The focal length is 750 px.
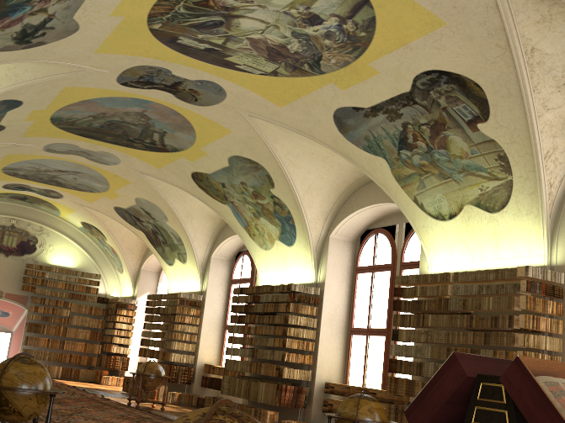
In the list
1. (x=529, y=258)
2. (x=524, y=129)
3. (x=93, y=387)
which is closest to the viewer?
(x=524, y=129)

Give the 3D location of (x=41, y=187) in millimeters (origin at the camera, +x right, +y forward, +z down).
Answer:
(-9600, 29378, -971)

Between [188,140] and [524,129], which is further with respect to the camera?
[188,140]

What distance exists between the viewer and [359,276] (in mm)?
20225

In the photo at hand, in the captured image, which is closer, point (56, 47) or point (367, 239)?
point (56, 47)

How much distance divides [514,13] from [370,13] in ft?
7.40

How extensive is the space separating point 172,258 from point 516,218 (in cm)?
1723

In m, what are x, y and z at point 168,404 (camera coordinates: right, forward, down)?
(-3.87, 25.40, 6.55)

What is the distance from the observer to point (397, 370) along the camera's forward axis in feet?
50.0

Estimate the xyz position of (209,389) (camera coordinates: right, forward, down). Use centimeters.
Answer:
(-259, 2639, 629)

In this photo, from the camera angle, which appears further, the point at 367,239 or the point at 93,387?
the point at 93,387

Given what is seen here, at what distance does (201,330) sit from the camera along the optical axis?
26525 mm

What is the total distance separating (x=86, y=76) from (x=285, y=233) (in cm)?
760

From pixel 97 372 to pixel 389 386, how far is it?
67.6ft

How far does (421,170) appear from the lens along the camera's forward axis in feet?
50.5

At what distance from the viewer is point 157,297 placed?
93.2 feet

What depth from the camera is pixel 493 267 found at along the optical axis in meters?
14.6

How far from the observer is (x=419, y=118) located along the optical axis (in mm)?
14305

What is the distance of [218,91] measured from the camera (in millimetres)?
16458

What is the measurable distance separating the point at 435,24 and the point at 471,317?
5.32 meters

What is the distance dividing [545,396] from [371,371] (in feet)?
45.4

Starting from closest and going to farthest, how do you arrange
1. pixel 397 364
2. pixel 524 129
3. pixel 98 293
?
pixel 524 129 → pixel 397 364 → pixel 98 293

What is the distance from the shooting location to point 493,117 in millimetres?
13101
